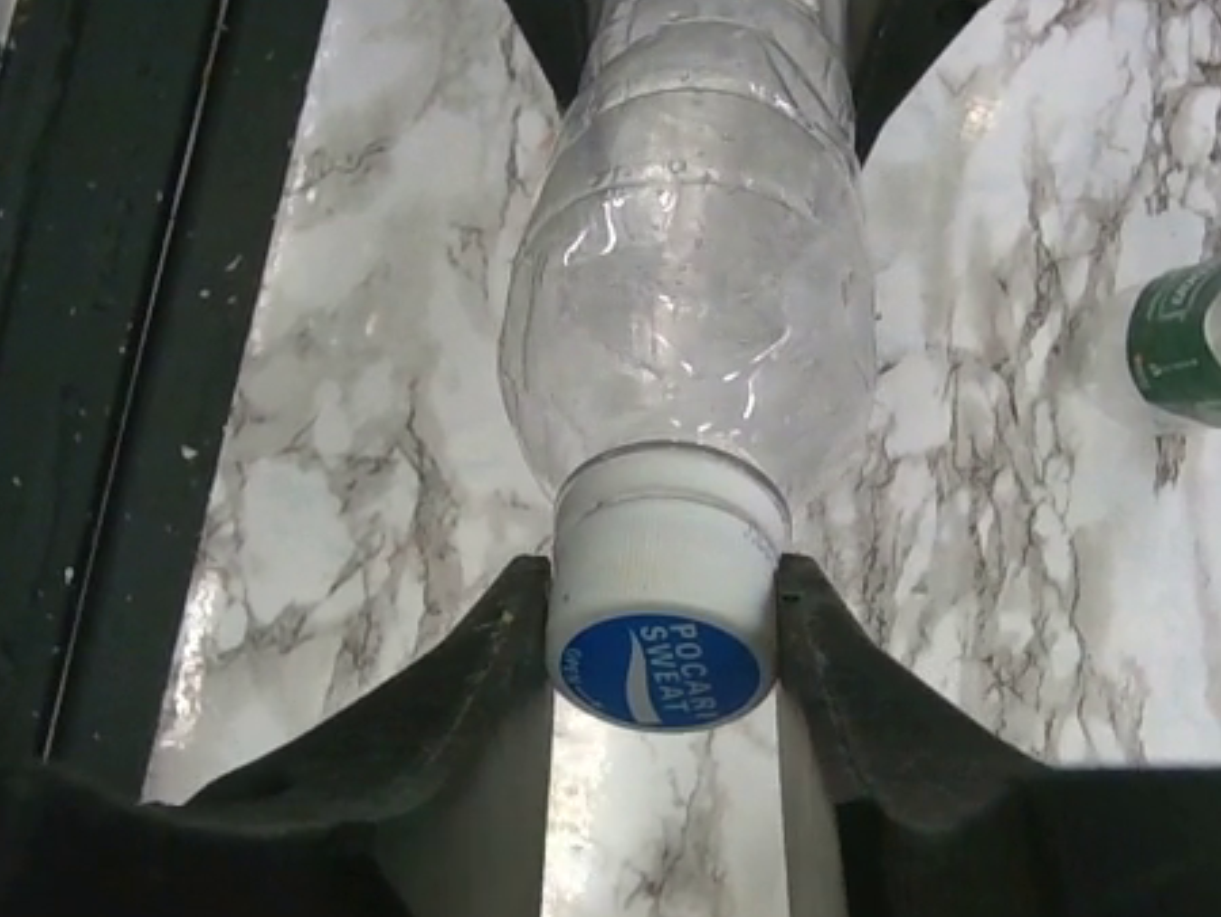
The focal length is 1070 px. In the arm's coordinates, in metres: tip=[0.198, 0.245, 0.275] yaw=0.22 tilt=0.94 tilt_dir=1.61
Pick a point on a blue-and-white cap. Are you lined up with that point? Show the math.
Blue-and-white cap: at (663, 641)
Where the gripper would land if lowered straight down: (669, 583)
Error right in the image ≈ -0.005 m
Error up in the image ≈ -0.006 m
Image right, in the arm's axes = (cos(yaw), sin(yaw)) = (cos(0.22), sin(0.22)) = (0.976, 0.218)
Image up, in the arm's axes = (-sin(yaw), cos(yaw)) = (-0.218, 0.976)
Move = error right * image right + error up * image up = -0.005 * (0.976, 0.218) + (-0.006) * (-0.218, 0.976) = (-0.004, -0.007) m
New position = tip + move = (0.198, 0.245) + (-0.004, -0.007) = (0.194, 0.238) m
Length of the move = sqrt((-0.004)^2 + (-0.007)^2) = 0.008 m
Lined up (within 0.02 m)? 0.008 < 0.02, so yes
